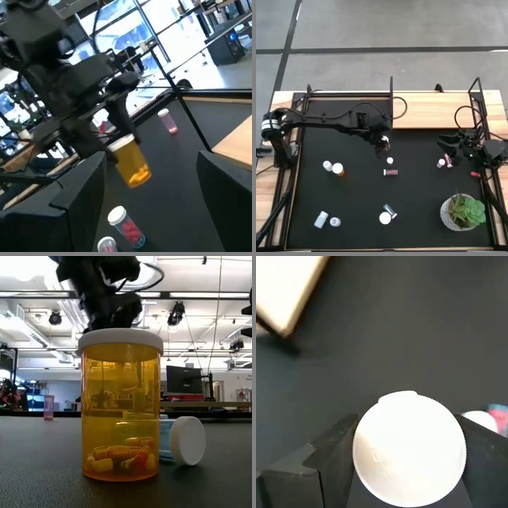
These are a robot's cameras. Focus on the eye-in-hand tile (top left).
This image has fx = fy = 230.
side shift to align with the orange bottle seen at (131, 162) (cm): 1.6 left
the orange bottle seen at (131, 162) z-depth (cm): 31.0
